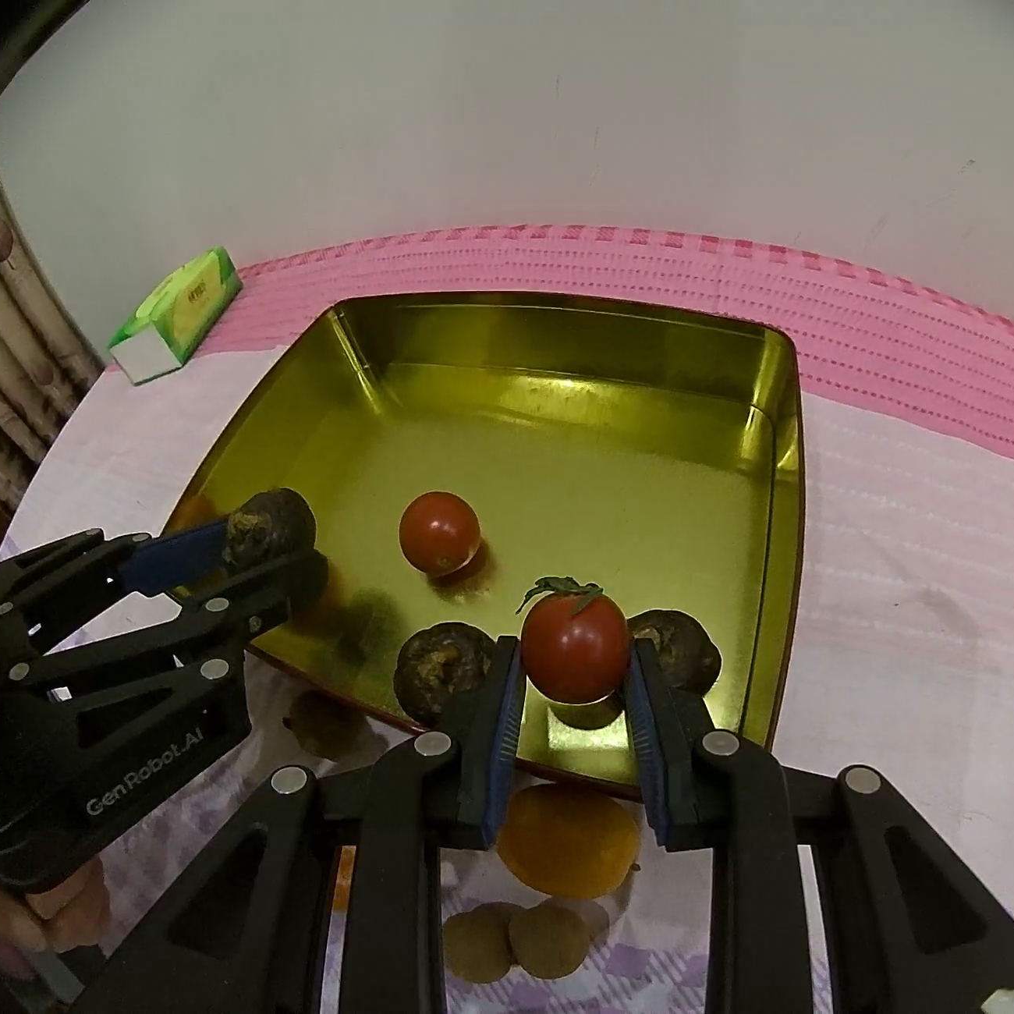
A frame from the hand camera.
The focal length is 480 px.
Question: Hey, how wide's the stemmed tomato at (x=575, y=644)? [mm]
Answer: 26 mm

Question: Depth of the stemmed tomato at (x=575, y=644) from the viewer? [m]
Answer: 0.106 m

